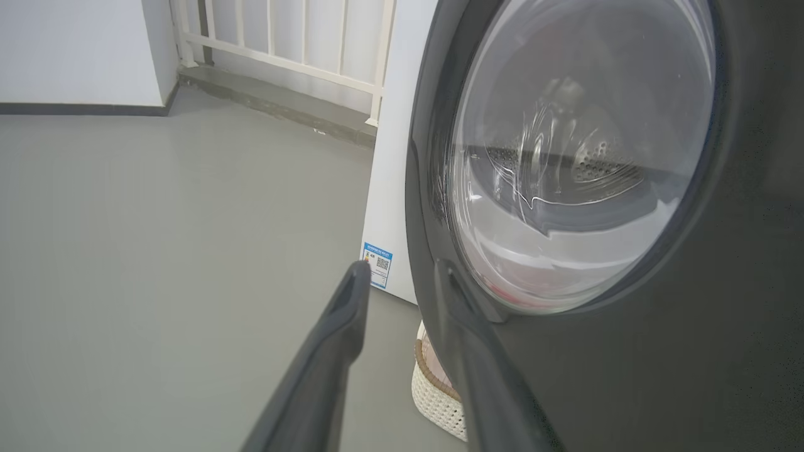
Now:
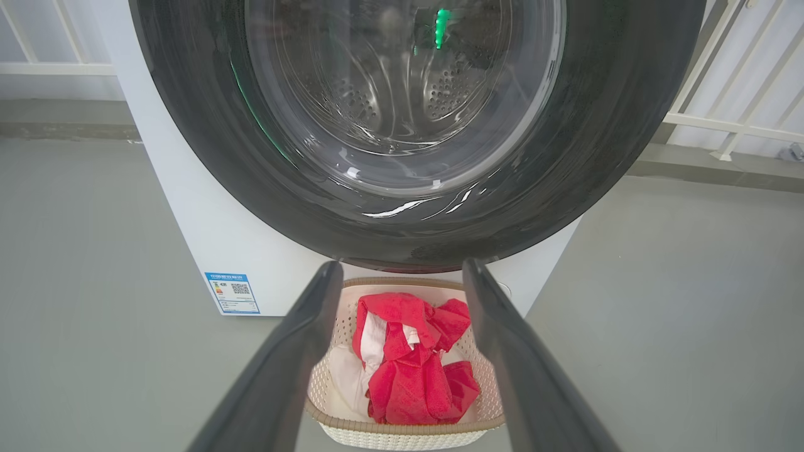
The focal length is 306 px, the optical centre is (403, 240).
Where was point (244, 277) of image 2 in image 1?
[389, 256]
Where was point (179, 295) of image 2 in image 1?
[331, 254]
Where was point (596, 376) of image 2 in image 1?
out of view
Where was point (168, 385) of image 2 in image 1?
[312, 314]
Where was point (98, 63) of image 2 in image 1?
[314, 66]
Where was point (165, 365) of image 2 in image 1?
[313, 299]
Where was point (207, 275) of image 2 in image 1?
[365, 244]
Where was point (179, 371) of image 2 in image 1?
[321, 307]
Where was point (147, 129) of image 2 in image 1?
[385, 131]
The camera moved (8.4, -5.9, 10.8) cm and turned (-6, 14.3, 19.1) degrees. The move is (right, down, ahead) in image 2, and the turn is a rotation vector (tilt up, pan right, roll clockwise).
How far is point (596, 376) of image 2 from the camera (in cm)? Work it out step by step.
In image 1: out of view, so can't triangulate
Estimated depth ≈ 56.6 cm
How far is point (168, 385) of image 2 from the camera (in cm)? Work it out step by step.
In image 1: (312, 314)
Lens distortion: too large to triangulate
Estimated depth ≈ 44.3 cm
